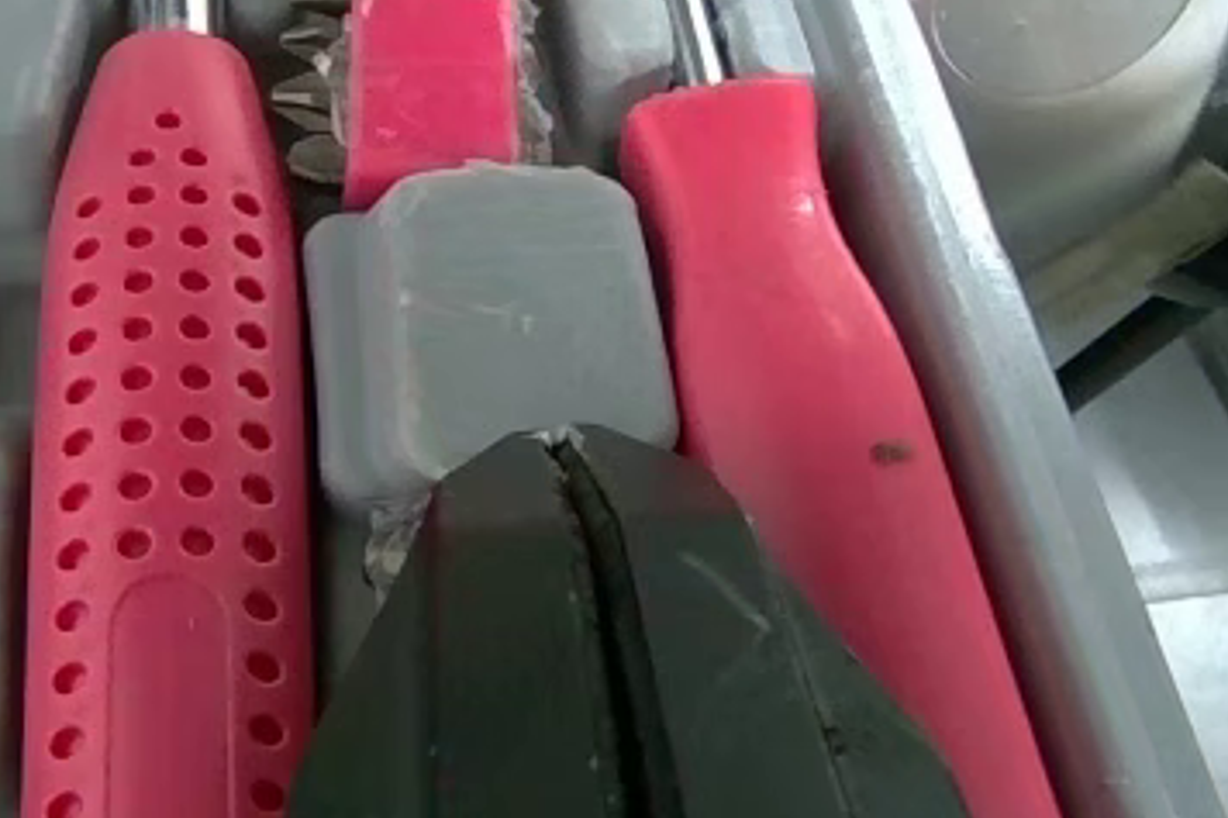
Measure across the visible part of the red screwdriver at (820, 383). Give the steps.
Physical span ≈ 1.9 cm
Endpoints: (683, 432), (904, 354)
Apparent span = √((904 − 683)² + (432 − 354)²) = 234 px
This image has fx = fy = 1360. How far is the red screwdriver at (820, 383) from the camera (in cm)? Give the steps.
Depth = focal length × physical span ÷ apparent span = 1360 × 1.9 ÷ 234 = 11.0 cm
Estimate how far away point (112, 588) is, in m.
0.096
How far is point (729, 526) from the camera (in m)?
0.077
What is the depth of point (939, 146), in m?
0.127
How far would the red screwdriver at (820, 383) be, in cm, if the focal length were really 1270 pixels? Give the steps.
Depth = focal length × physical span ÷ apparent span = 1270 × 1.9 ÷ 234 = 10.3 cm
